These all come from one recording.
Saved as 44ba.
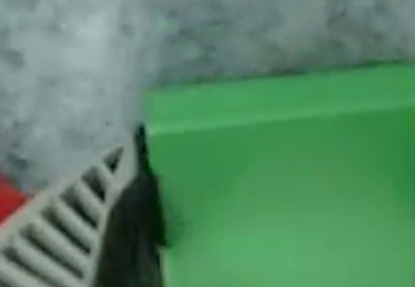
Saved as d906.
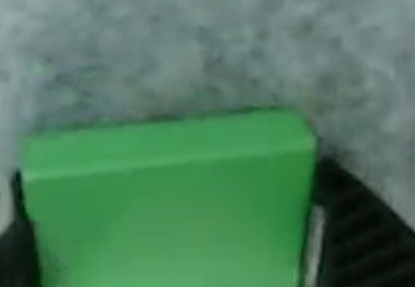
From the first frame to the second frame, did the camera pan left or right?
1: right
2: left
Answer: 1
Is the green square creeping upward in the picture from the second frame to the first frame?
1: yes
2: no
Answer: 1
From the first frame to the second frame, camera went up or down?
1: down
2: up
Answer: 2
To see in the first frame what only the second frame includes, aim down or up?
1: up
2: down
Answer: 1
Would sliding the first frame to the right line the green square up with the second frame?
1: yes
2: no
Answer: 2
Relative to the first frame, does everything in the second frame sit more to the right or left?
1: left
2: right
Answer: 1
